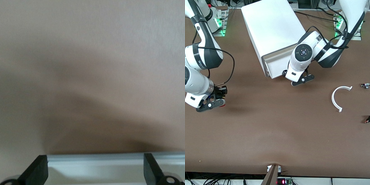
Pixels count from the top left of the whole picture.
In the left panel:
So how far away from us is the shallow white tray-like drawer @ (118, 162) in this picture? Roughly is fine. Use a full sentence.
The distance between the lens and the shallow white tray-like drawer @ (118, 162) is 0.27 meters.
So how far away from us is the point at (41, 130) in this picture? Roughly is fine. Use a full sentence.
The distance between the lens and the point at (41, 130) is 0.30 meters.
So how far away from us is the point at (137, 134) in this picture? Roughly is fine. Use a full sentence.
The distance between the lens and the point at (137, 134) is 0.28 meters.
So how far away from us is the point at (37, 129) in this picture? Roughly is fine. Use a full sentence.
The distance between the lens and the point at (37, 129) is 0.30 meters.
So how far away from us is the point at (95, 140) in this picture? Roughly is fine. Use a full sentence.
The distance between the lens and the point at (95, 140) is 0.29 meters.
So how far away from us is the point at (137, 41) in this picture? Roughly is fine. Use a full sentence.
The distance between the lens and the point at (137, 41) is 0.23 meters.
